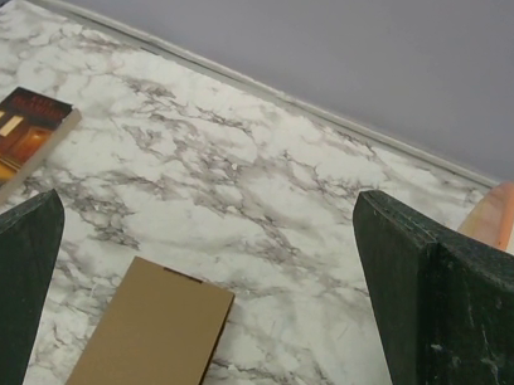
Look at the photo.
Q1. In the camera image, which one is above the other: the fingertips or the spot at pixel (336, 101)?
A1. The spot at pixel (336, 101).

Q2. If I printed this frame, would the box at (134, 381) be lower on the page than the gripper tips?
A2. Yes.

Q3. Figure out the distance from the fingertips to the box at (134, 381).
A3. 44.7 cm.

